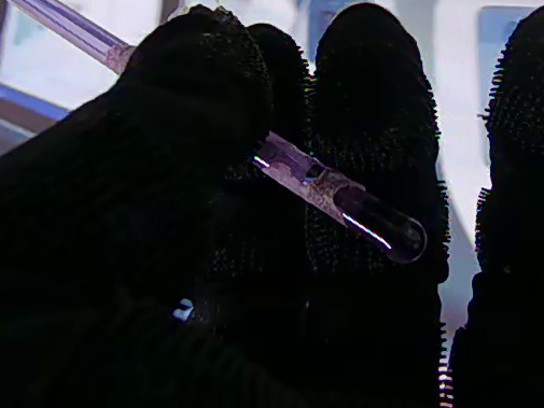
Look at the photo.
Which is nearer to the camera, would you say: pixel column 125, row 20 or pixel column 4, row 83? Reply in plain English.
Pixel column 125, row 20, it seems.
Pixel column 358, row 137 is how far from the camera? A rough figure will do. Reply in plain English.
It's roughly 4 inches from the lens.
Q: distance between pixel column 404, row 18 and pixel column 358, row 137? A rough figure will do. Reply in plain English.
The distance is about 21 inches.
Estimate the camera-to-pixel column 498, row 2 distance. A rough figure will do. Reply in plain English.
21 inches from the camera.
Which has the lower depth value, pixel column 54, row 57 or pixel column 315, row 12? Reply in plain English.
It looks like pixel column 315, row 12 is nearer.
